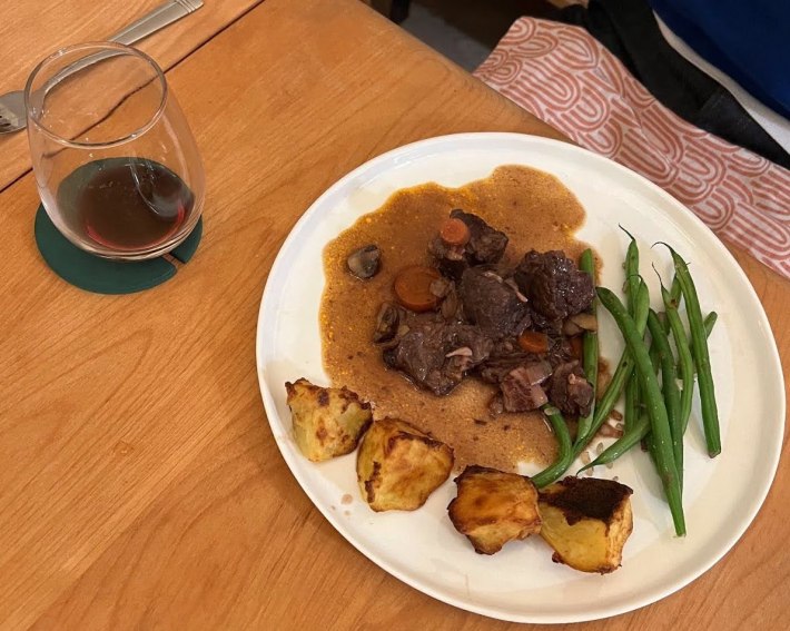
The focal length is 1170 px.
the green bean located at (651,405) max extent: 13 centimeters
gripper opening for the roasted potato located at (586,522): 4 centimeters
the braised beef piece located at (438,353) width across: 4 centimeters
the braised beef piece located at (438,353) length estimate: 6 centimeters
